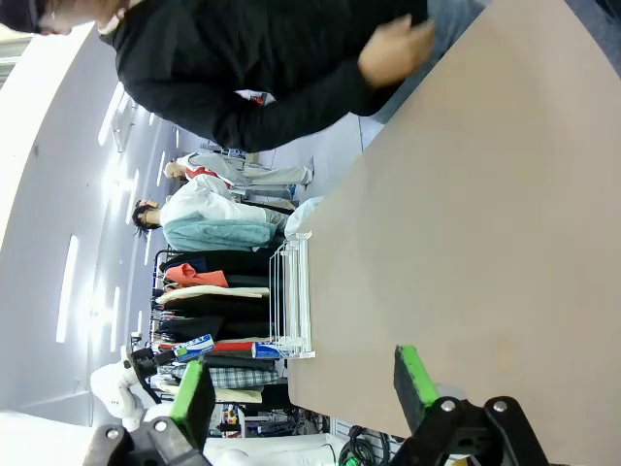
> the depth at pixel (587,68)?
Roughly 19.6 centimetres from the viewpoint.
> the depth at pixel (210,108)?
Roughly 54.1 centimetres from the viewpoint.
> Roughly how far is pixel (587,68) from pixel (210,108) in the actual scene?
My estimate is 52.6 centimetres.
